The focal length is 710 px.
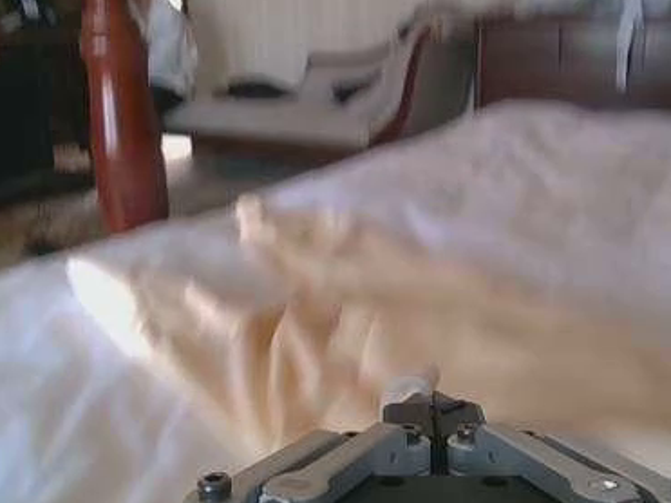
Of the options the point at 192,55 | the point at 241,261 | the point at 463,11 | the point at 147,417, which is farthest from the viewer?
the point at 192,55

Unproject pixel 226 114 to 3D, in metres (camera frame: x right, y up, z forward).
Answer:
(-0.577, 0.737, 3.871)

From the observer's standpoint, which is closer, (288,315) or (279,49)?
(288,315)

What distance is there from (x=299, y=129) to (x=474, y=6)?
1.141 metres

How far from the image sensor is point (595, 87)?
3038mm

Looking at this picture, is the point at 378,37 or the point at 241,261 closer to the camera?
the point at 241,261

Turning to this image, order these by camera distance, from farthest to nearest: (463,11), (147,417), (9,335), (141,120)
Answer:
(463,11) > (141,120) > (9,335) > (147,417)

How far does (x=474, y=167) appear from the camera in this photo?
3.719 ft

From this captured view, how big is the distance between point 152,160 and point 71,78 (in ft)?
10.054

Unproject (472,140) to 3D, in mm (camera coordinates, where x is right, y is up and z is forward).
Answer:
(276, 223, 1402)

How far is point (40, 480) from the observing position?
392 mm

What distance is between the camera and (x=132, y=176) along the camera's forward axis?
999 millimetres

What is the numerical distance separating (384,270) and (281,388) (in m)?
0.230

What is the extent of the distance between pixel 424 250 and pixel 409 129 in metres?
2.677

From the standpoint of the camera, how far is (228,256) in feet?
2.326

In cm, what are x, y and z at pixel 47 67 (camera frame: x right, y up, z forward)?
(-140.0, 90.1, 357.0)

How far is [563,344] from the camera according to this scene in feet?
1.522

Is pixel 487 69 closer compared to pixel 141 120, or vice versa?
pixel 141 120

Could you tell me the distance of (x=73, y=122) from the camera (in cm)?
398.1

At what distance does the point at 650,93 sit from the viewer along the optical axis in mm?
2930

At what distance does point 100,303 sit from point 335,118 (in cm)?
311.1

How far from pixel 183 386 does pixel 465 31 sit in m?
3.049

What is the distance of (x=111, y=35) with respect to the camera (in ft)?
3.104
